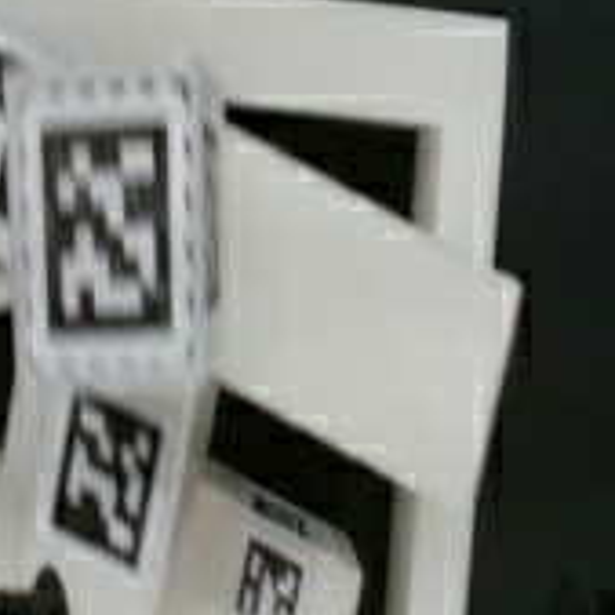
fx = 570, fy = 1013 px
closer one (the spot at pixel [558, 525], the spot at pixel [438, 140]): the spot at pixel [438, 140]
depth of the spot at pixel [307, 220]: 15cm
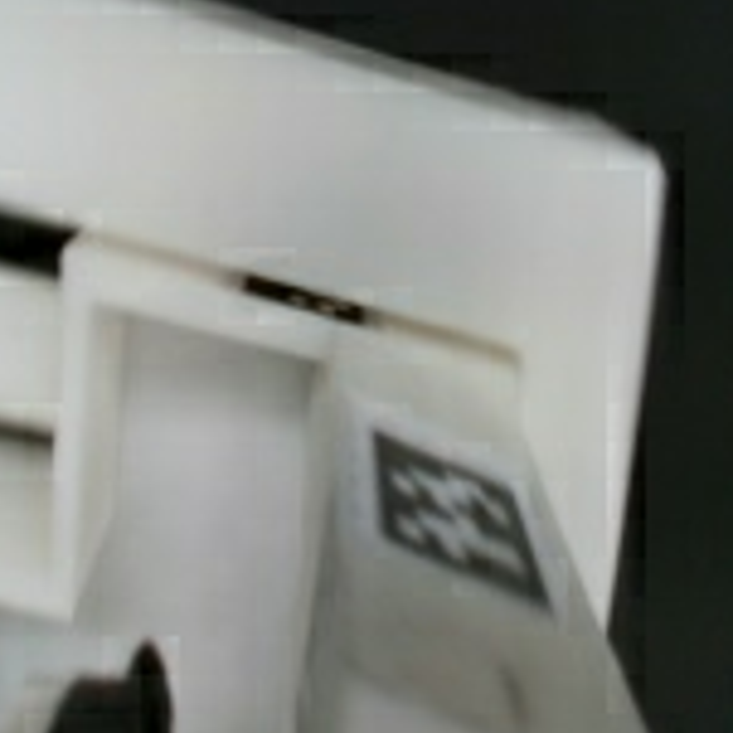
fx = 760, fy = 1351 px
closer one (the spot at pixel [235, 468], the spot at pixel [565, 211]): the spot at pixel [565, 211]
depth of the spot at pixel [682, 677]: 17cm
